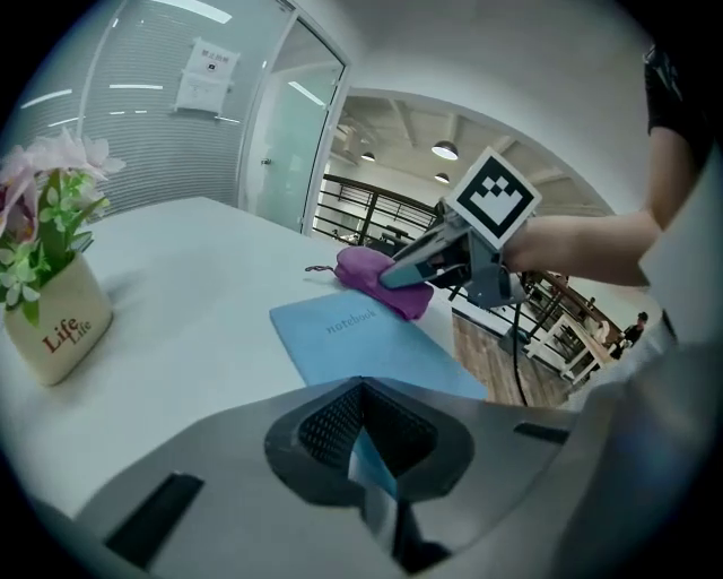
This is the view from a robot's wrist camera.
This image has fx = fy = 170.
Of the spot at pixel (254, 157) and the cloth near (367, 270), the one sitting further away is the spot at pixel (254, 157).
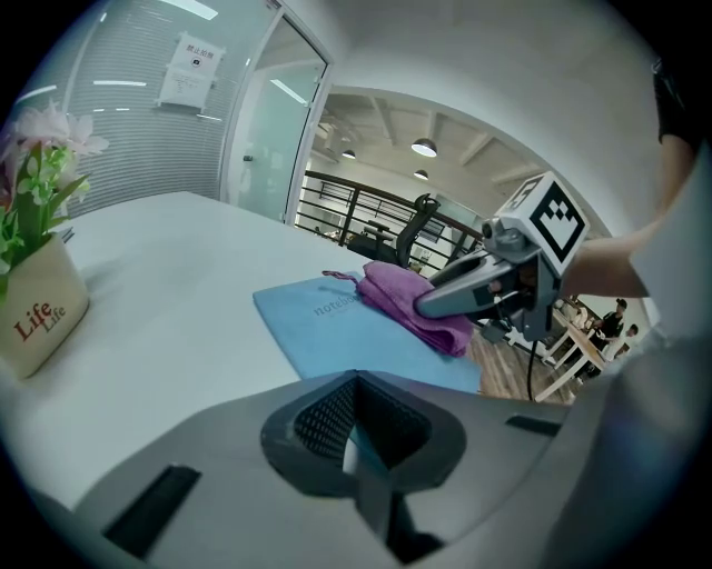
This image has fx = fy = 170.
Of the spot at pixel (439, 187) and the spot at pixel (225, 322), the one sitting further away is the spot at pixel (439, 187).
